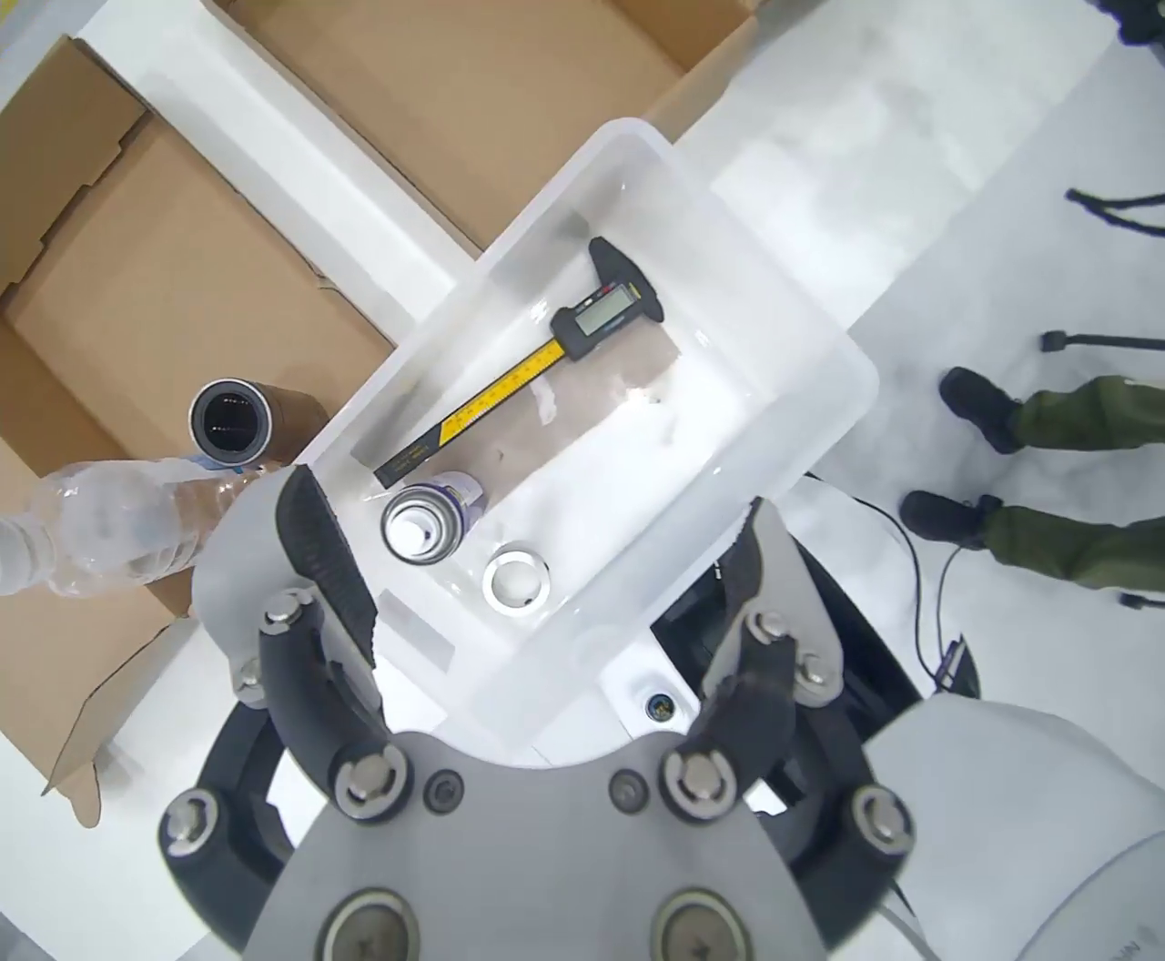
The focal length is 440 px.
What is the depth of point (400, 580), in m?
0.327
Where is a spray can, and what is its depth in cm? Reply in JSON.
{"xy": [426, 521], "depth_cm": 21.8}
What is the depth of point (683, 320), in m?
0.314
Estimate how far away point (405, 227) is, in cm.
30.4
